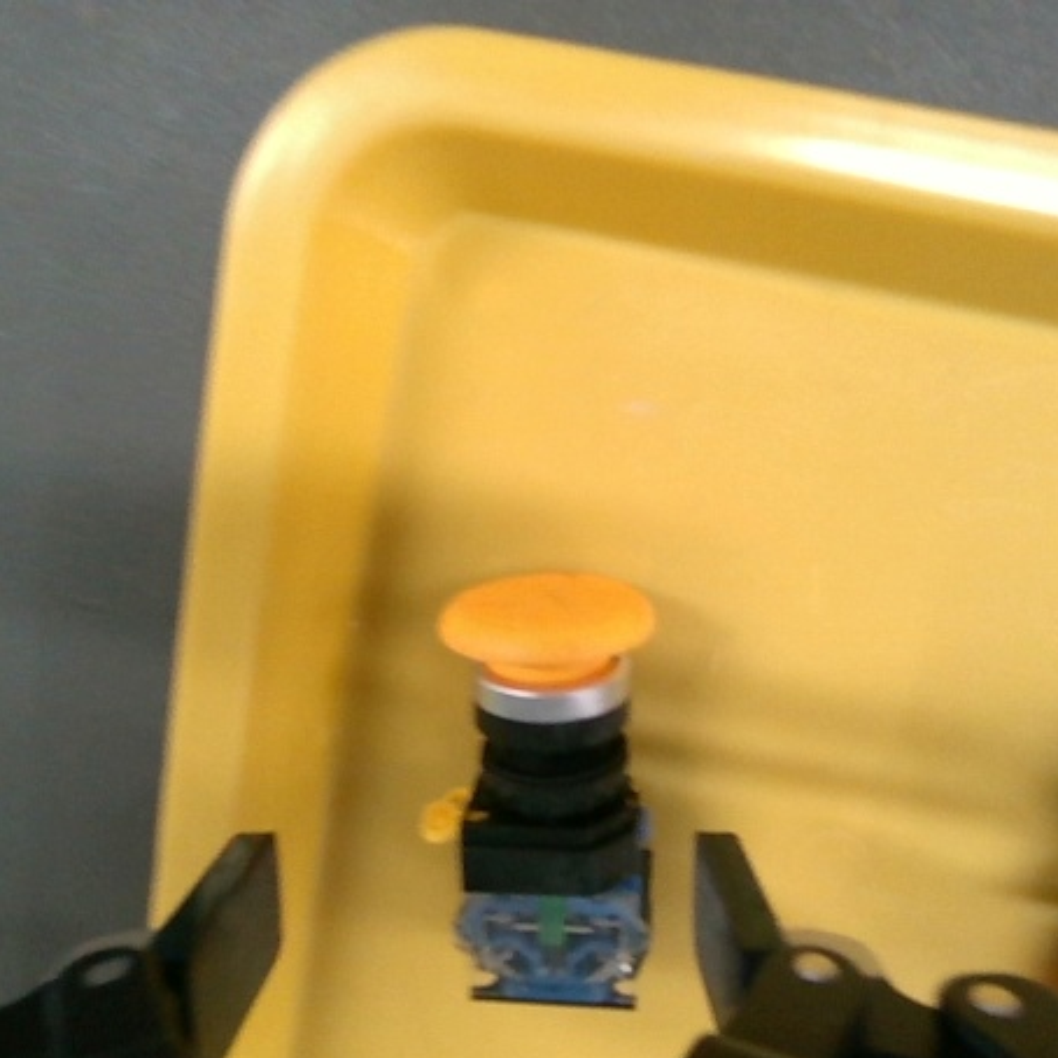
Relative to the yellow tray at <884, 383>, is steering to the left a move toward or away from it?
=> away from
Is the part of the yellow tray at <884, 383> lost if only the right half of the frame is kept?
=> no
